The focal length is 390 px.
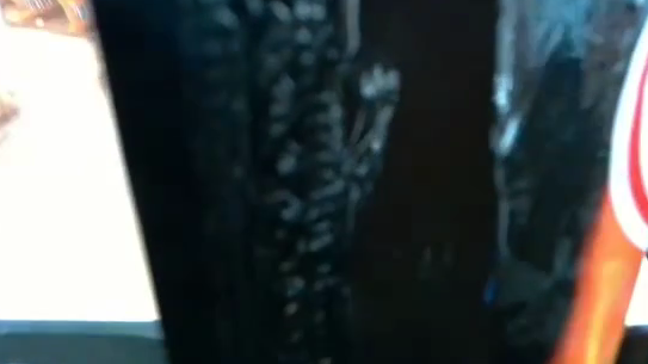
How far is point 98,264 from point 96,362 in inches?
8.71

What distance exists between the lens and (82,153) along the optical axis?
0.925 feet

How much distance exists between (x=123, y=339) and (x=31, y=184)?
0.934 ft

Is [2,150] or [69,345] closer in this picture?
[69,345]

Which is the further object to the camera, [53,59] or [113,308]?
[53,59]

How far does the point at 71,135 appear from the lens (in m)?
0.293

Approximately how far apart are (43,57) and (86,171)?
0.561 feet

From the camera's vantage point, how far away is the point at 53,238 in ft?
0.760

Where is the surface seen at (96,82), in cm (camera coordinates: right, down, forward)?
(-20.6, -8.9, 34.2)

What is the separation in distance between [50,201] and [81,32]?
23.8 centimetres

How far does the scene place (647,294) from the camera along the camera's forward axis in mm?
268

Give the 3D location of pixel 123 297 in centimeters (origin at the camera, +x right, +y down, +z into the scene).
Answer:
(-11.2, 6.4, 21.4)

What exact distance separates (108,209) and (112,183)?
0.93 inches

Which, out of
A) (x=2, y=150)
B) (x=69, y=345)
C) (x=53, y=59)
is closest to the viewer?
(x=69, y=345)

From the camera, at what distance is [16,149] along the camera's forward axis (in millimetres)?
275

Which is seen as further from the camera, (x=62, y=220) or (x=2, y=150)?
(x=2, y=150)

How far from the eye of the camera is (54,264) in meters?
0.221

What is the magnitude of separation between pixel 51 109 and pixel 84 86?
0.038 m

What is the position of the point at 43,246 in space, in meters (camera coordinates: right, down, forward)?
(-0.167, 0.038, 0.227)

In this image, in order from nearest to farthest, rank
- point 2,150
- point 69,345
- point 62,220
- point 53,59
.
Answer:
1. point 69,345
2. point 62,220
3. point 2,150
4. point 53,59

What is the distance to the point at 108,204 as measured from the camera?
25.5cm

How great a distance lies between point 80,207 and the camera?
0.250 m

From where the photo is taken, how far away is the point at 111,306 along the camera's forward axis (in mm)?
210
